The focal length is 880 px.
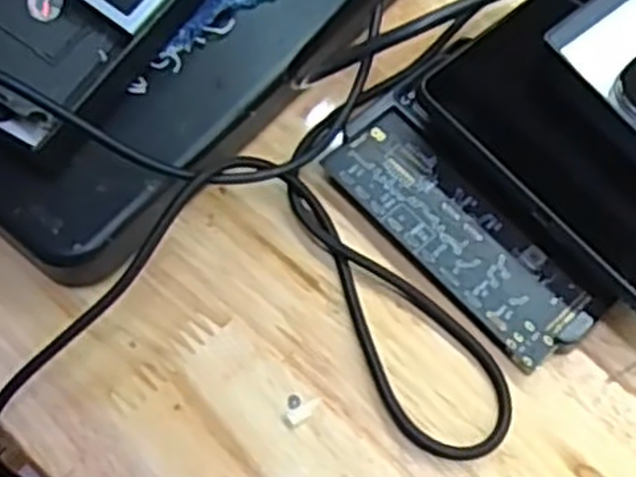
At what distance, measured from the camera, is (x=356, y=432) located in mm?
270

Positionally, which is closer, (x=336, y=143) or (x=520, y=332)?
(x=520, y=332)

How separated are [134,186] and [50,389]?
6.7cm

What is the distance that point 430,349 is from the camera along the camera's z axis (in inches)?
10.98

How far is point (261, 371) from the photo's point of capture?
0.914 feet

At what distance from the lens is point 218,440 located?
10.66 inches

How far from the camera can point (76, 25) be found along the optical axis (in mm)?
291

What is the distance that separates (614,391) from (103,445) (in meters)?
0.158

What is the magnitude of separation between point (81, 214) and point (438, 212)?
115mm

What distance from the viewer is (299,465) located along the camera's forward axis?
266 millimetres

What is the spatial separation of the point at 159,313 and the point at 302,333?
1.84 inches

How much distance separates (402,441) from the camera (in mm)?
268

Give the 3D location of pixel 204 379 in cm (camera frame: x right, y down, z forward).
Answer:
(-3.5, 4.4, 27.9)

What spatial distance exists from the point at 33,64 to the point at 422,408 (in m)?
0.163

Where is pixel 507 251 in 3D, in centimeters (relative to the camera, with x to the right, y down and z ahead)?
(6.2, 0.4, 28.3)

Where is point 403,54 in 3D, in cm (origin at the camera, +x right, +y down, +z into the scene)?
(3.2, -6.9, 32.4)

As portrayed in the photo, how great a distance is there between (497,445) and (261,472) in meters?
0.072

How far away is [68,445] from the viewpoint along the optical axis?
0.273 m

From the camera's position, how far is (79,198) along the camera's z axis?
0.928 ft

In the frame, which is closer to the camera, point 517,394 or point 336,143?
point 517,394
